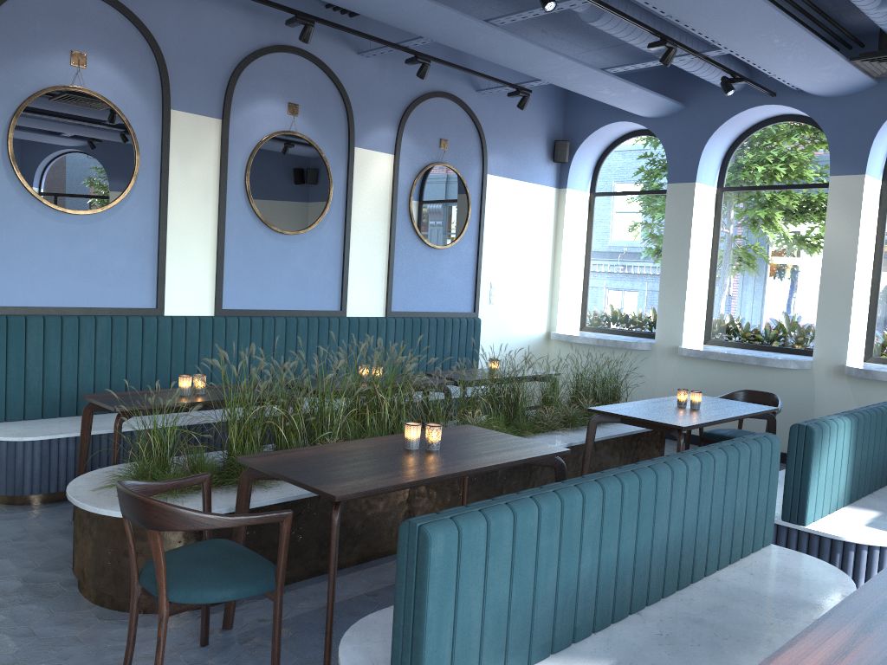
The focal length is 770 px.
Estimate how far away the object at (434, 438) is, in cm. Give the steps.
Edges: (434, 423), (433, 450)
True size ~ 13.0 cm
Size in the image = sqrt((434 - 433)**2 + (450 - 423)**2) = 27 px
Distance = focal length * true size / size in the image = 770 * 13.0 / 27 = 370.7 cm
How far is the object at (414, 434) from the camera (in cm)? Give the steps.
Edges: (413, 422), (413, 450)
True size ~ 13.1 cm
Size in the image = 450 - 422 = 28 px
Distance = focal length * true size / size in the image = 770 * 13.1 / 28 = 360.2 cm
